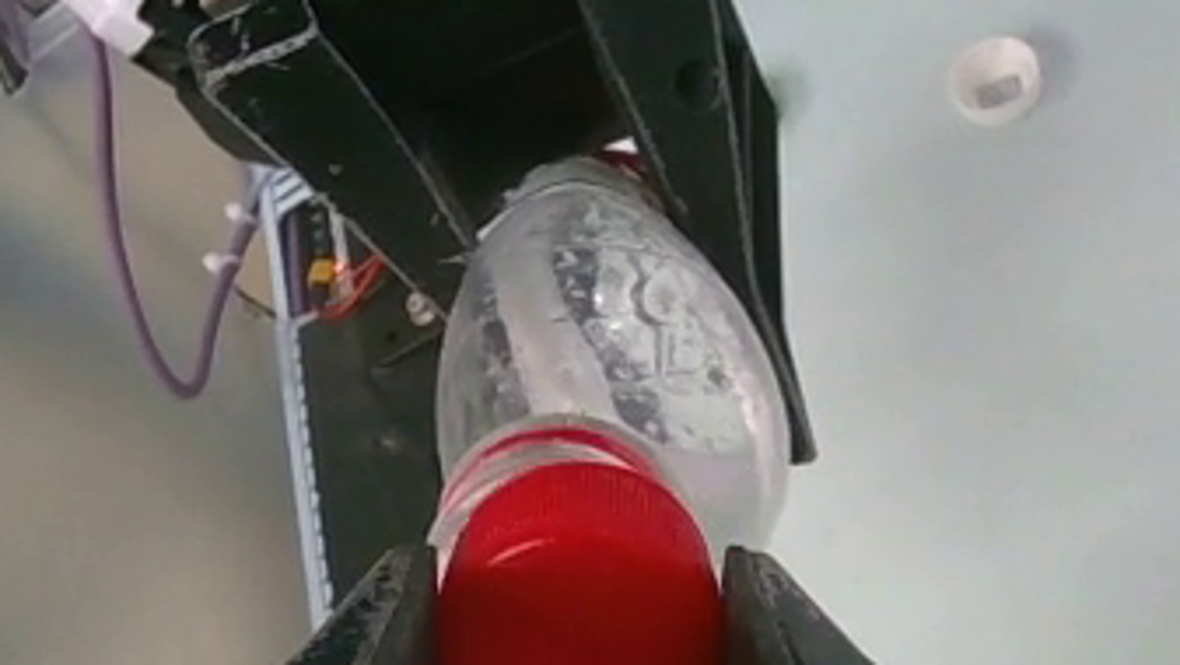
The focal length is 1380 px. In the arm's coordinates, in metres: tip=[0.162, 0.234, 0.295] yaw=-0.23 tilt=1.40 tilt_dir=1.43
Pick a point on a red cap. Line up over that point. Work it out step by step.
Red cap: pixel (575, 617)
Going straight down, the gripper lands at: (585, 572)
Error right in the picture ≈ 0.003 m
Error up in the picture ≈ -0.009 m
Picture right, in the arm's axes = (cos(yaw), sin(yaw)) = (cos(-0.23), sin(-0.23)) = (0.974, -0.228)
Picture up, in the arm's axes = (-sin(yaw), cos(yaw)) = (0.228, 0.974)
Move = error right * picture right + error up * picture up = 0.003 * (0.974, -0.228) + (-0.009) * (0.228, 0.974) = (0.001, -0.009) m
Target = tip + move = (0.162, 0.234) + (0.001, -0.009) = (0.163, 0.225) m
Distance to move = sqrt(0.001^2 + (-0.009)^2) = 0.009 m
Lined up to begin with (within 0.02 m)? 0.009 < 0.02, so yes
